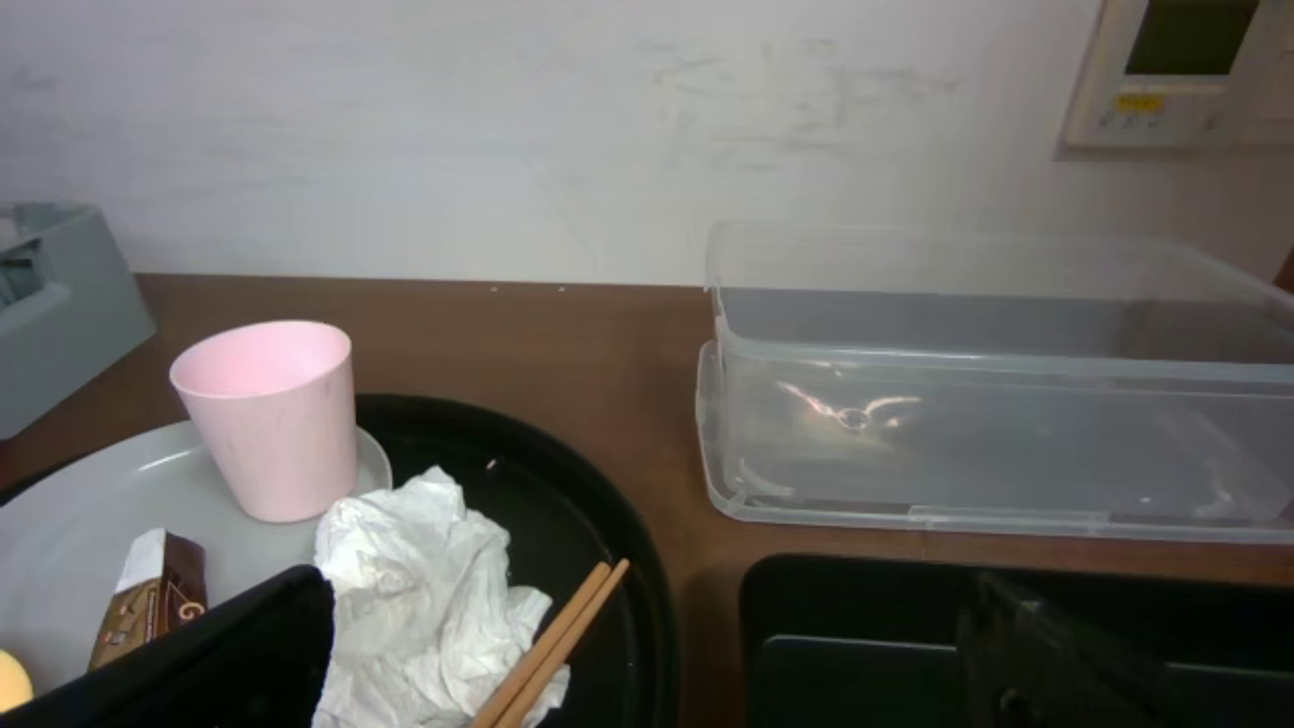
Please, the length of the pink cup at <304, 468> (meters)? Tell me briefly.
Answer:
A ruler laid along the pink cup at <304, 468> would read about 0.100 meters.
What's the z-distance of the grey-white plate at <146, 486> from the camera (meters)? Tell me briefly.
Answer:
In camera coordinates, the grey-white plate at <146, 486> has a depth of 0.352 meters.
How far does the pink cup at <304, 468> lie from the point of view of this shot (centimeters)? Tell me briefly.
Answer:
Measured from the camera, the pink cup at <304, 468> is 31.4 centimeters away.
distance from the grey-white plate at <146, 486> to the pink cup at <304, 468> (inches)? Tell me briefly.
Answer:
From the grey-white plate at <146, 486> to the pink cup at <304, 468> it is 4.5 inches.
